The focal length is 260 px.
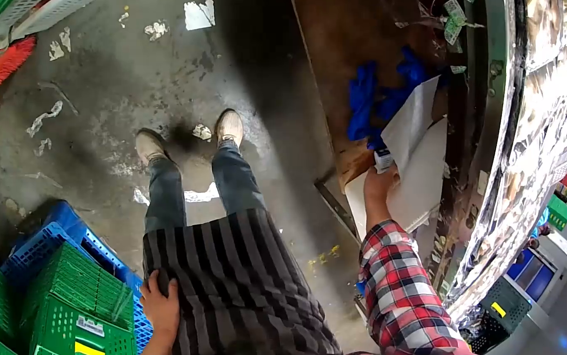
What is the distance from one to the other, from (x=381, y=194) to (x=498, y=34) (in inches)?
14.96

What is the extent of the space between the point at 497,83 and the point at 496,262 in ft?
1.996

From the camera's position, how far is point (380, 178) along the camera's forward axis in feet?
1.646

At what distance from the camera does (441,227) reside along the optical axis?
34.6cm

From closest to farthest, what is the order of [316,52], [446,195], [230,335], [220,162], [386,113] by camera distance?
1. [446,195]
2. [230,335]
3. [316,52]
4. [386,113]
5. [220,162]

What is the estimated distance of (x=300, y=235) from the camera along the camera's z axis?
4.448 feet

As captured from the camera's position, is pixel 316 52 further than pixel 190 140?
No

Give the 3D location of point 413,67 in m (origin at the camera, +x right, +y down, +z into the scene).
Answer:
(0.312, -0.269, 0.526)

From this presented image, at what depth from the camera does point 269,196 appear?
1135 mm

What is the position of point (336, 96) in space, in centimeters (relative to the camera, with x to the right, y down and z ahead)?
(11.0, -17.3, 52.0)

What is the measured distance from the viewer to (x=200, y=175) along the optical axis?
981 mm

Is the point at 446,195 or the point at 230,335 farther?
the point at 230,335

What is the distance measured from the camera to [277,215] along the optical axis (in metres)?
1.218

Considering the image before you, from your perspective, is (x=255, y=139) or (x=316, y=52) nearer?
(x=316, y=52)

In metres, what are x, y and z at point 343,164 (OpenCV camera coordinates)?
(0.149, -0.032, 0.626)

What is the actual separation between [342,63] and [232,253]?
460 millimetres

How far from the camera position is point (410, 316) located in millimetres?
231

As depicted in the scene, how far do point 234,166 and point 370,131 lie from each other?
42.9 cm

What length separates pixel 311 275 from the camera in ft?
5.127

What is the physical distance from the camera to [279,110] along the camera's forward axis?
966 millimetres

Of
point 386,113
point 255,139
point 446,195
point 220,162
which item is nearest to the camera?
point 446,195

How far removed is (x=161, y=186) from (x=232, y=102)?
373 mm

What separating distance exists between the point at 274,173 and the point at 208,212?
33.1cm
